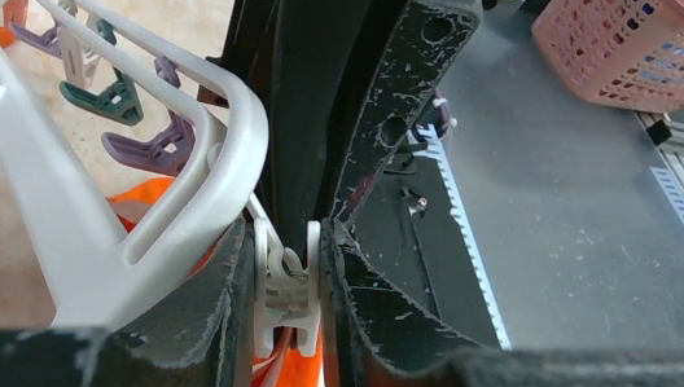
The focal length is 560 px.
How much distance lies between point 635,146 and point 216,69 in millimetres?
748

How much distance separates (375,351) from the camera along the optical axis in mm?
72

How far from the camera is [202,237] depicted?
0.134m

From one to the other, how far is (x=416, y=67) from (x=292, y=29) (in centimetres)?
3.6

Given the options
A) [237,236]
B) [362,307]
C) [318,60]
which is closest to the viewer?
[362,307]

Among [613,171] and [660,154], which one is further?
[660,154]

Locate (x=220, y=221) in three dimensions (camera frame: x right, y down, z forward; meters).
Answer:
(-0.030, 0.007, 0.135)

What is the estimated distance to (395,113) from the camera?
0.539 ft

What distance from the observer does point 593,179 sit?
0.690 meters

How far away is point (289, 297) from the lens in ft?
0.485

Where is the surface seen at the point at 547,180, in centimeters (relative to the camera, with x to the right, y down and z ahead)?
(22.5, -1.5, 64.4)

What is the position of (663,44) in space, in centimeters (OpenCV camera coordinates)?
(37.7, -17.6, 68.3)

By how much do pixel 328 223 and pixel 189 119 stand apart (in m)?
0.049

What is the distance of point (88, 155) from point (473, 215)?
353 millimetres

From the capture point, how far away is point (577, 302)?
0.552 metres

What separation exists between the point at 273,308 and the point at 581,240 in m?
0.531

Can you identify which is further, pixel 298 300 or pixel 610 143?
pixel 610 143

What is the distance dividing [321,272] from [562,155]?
2.019ft

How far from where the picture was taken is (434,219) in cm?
52.5

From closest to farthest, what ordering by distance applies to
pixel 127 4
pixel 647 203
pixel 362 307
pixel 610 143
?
pixel 362 307 < pixel 127 4 < pixel 647 203 < pixel 610 143

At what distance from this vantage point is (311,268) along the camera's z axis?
143 millimetres

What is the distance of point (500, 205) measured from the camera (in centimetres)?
58.4

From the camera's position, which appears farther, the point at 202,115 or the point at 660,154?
the point at 660,154
